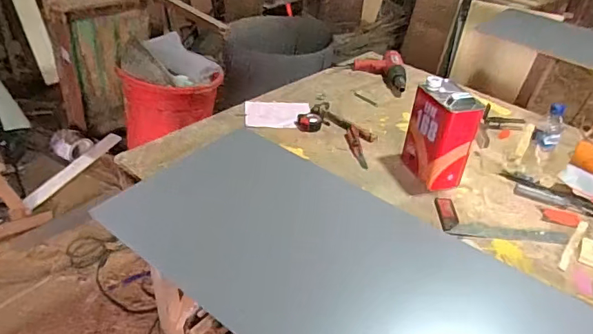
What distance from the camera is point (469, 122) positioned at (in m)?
1.185

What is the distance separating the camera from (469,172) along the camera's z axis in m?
1.389

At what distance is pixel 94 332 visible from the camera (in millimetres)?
1826

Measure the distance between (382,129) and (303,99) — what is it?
31.9cm

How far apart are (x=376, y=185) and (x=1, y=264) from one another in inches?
70.07

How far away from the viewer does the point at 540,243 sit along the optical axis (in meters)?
1.138

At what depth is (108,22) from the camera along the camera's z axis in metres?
2.653

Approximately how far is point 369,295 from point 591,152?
81.7cm

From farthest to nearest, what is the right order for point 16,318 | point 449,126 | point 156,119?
1. point 156,119
2. point 16,318
3. point 449,126

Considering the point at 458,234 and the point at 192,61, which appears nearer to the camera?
the point at 458,234

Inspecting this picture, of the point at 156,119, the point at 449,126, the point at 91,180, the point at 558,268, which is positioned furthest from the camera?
the point at 91,180

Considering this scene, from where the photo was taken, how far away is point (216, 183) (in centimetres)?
137.4

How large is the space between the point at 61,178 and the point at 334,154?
1.717 m

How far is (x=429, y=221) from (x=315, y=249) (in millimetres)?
335

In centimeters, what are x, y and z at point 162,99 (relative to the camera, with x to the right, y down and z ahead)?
(-63.8, -32.0, 223.1)

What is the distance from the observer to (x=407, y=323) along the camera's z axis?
3.922 feet

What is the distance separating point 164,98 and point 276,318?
129.9 cm

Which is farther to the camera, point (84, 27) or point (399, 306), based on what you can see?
point (84, 27)

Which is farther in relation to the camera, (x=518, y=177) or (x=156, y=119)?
(x=156, y=119)

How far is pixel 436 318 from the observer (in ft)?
3.771

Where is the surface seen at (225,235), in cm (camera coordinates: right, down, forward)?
(-20.9, 20.1, 137.5)

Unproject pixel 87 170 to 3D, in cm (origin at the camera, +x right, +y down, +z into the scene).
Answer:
(-113.4, 2.1, 254.3)

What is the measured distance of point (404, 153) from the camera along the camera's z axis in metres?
1.370
